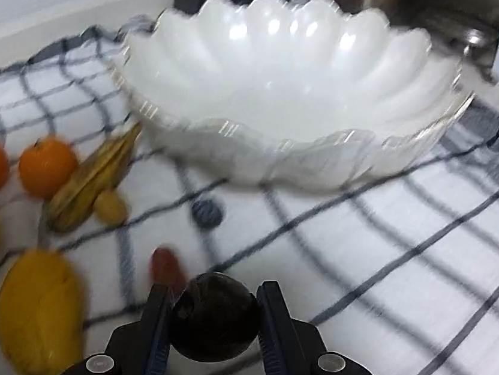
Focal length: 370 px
The real width of the dark round fruit at pixel (213,323) is roughly three centimetres.
Of the checked cloth and the dark round fruit at pixel (213,323), the one sitting further away is the checked cloth.
